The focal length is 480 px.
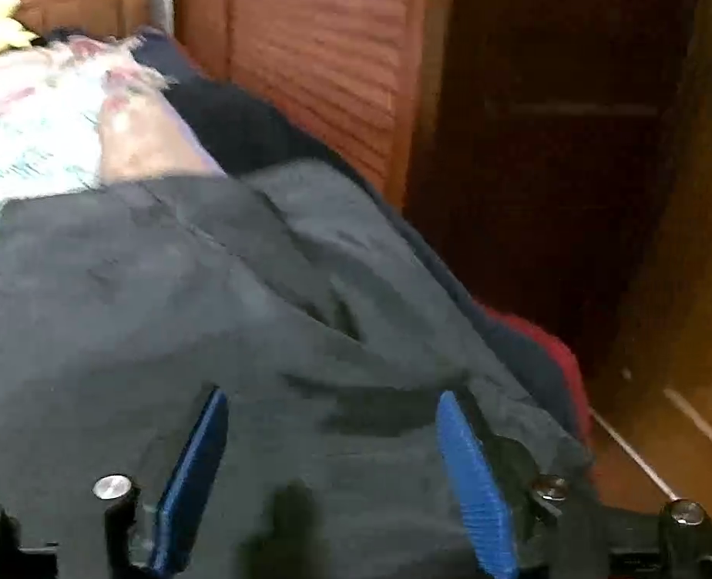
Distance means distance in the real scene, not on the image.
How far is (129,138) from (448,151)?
1.253 feet

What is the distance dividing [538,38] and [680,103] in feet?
1.370

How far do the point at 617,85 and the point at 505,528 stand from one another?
72.3 centimetres

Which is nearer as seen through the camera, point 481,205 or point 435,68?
point 435,68

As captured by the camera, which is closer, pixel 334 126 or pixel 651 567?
pixel 651 567

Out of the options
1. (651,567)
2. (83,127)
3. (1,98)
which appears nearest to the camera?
(651,567)

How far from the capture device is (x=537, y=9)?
463 millimetres

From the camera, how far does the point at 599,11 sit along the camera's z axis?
500mm

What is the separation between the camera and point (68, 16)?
1.376 metres

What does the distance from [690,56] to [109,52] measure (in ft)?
4.858

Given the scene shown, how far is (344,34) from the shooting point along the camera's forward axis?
0.567 m

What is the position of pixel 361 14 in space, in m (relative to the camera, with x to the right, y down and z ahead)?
(0.010, -0.340, 0.523)

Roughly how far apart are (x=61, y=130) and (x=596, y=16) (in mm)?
771

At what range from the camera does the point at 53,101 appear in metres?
0.674

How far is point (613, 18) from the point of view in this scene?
20.35 inches

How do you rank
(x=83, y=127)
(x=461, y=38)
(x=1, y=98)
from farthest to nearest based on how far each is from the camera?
(x=1, y=98) > (x=83, y=127) > (x=461, y=38)

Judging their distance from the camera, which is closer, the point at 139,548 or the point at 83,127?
the point at 139,548

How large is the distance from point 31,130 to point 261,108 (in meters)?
0.406

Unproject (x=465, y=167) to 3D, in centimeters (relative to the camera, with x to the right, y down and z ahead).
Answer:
(13.5, -14.8, 56.3)

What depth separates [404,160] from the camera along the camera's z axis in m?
0.533

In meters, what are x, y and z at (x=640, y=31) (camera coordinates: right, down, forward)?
(0.435, -0.384, 0.550)

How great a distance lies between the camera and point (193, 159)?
1.496ft

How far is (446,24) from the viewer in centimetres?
43.7
